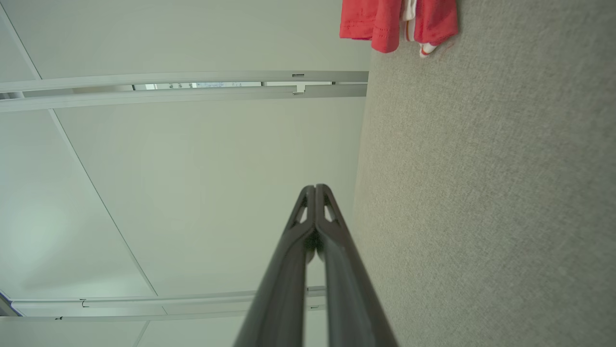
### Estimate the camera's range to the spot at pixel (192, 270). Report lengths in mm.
Approx. 1119 millimeters

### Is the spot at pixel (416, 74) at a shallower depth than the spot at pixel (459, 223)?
No

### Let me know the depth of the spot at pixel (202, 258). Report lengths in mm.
Approx. 1082 millimeters

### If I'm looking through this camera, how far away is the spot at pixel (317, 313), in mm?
Approx. 1098 millimeters

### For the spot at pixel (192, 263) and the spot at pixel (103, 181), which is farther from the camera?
The spot at pixel (192, 263)

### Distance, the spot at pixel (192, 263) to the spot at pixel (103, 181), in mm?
Approx. 504 millimeters

